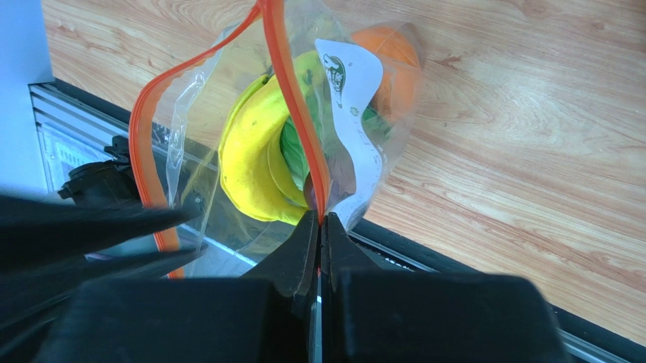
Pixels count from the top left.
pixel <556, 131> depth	298 millimeters
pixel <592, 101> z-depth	279 millimeters
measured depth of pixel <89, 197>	392 millimeters
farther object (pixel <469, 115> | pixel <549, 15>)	Pixel <469, 115>
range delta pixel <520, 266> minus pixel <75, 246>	254 millimeters
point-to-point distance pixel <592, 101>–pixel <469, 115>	97 millimeters
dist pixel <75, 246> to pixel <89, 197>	350 millimeters
